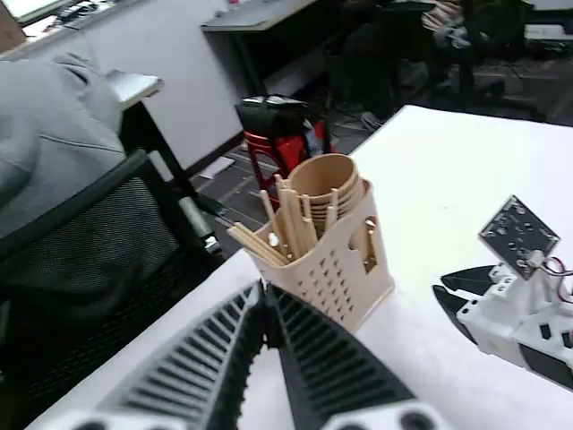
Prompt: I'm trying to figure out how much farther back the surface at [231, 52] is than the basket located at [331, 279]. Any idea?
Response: The surface at [231, 52] sits 2.05 metres further back.

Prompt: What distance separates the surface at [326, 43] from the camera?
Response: It's about 2.63 metres away.

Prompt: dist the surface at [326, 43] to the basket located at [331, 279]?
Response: approx 2.52 metres

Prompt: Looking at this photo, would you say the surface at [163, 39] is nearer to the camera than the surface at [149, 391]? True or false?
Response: False.

